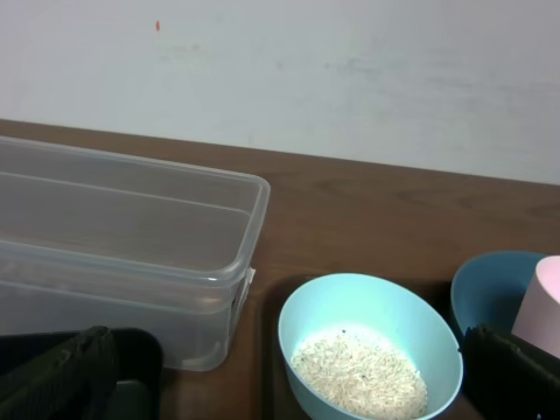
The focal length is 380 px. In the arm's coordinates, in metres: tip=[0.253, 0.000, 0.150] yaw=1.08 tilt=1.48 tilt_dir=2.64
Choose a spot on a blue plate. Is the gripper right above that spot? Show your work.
Blue plate: at (494, 275)
Where the gripper would land: below the image
Gap right in the image ≈ 0.208 m
Gap up in the image ≈ 0.204 m
Image right, in the arm's axes = (cos(yaw), sin(yaw)) = (cos(1.08), sin(1.08)) = (0.471, 0.882)
Image up, in the arm's axes = (-sin(yaw), cos(yaw)) = (-0.882, 0.471)
Move = gap right × image right + gap up × image up = 0.208 × (0.471, 0.882) + 0.204 × (-0.882, 0.471) = (-0.082, 0.280) m
New position = tip + move = (0.253, 0.000) + (-0.082, 0.280) = (0.171, 0.280) m
Length of the move = √((-0.082)² + 0.280²) = 0.292 m
Lined up (within 0.02 m)? 0.292 ≥ 0.02, so no
